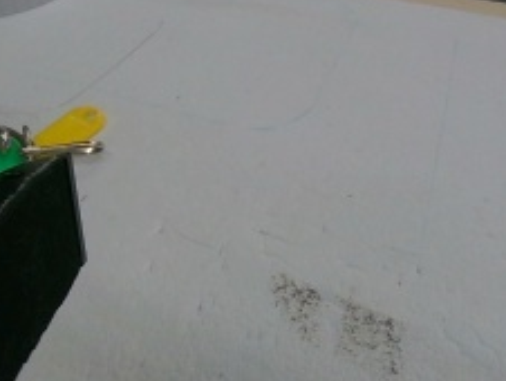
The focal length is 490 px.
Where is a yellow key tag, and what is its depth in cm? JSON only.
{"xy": [83, 122], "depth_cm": 26.0}
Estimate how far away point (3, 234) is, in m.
0.066
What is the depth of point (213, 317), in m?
0.177
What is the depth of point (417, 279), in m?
0.189
